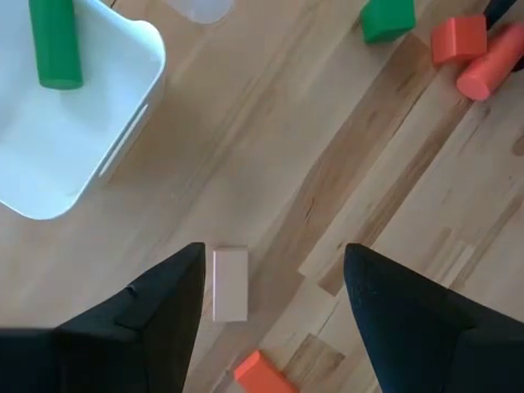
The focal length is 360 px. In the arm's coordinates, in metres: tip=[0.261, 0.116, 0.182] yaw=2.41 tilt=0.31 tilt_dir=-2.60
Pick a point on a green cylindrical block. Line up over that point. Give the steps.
Green cylindrical block: at (54, 23)
Spot straight below the gripper: (240, 209)
Gap right in the picture ~ -0.136 m
Gap up in the picture ~ 0.139 m
Picture right, in the arm's axes = (cos(yaw), sin(yaw)) = (cos(2.41), sin(2.41)) = (-0.744, 0.668)
Picture up, in the arm's axes = (-sin(yaw), cos(yaw)) = (-0.668, -0.744)
Move = gap right * picture right + gap up * picture up = -0.136 * (-0.744, 0.668) + 0.139 * (-0.668, -0.744) = (0.008, -0.194) m
Goal = tip + move = (0.261, 0.116) + (0.008, -0.194) = (0.269, -0.078) m
Length of the move = sqrt(0.008**2 + (-0.194)**2) = 0.194 m
Already lined up (within 0.02 m)? 0.194 >= 0.02, so no
